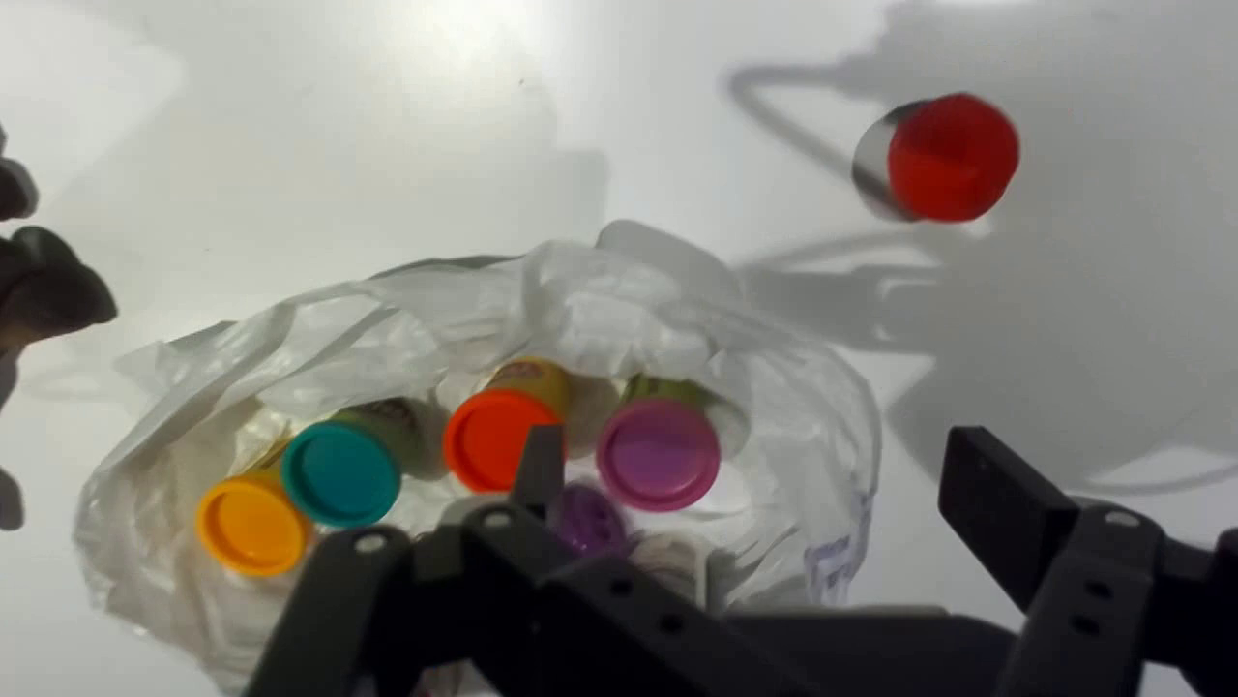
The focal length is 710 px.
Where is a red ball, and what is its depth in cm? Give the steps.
Position in the image: (952, 161)
Edge pixels: (953, 94), (953, 221)
Apparent size = 221 − 94 = 127 px
Real size ≈ 4.5 cm
Depth = focal length × real size ÷ apparent size = 710 × 4.5 ÷ 127 = 25.2 cm
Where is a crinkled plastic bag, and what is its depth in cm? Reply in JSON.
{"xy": [406, 332], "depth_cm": 30.3}
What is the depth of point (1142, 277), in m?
0.294
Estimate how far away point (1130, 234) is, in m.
0.288
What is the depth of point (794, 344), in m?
0.311
